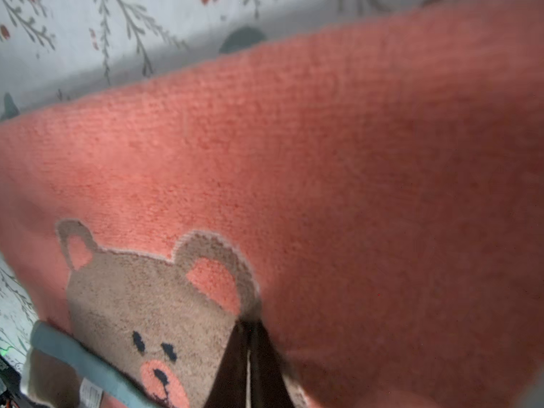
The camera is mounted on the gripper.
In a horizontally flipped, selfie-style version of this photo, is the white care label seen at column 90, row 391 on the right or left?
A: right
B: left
A: right
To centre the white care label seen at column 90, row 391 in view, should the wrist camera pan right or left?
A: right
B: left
B: left
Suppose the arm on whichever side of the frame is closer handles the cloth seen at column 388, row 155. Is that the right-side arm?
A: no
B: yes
B: yes
